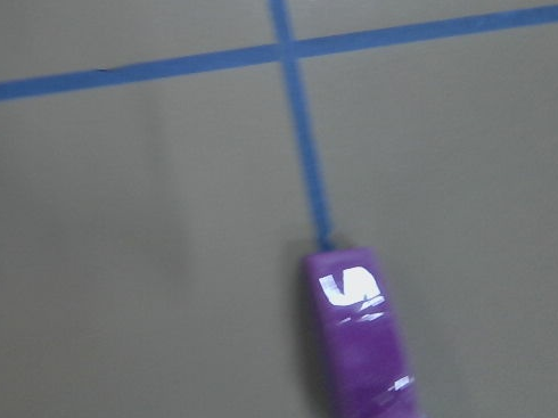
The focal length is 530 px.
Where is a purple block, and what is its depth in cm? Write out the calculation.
Position in the image: (370, 378)
Opposite edges: (326, 364), (401, 341)
Size in the image = √((401 − 326)² + (364 − 341)²) = 78 px
Real size ≈ 3.7 cm
Depth = focal length × real size / size in the image = 530 × 3.7 / 78 = 25.1 cm
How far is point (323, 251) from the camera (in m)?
0.278
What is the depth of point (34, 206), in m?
0.277
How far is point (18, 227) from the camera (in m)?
0.276
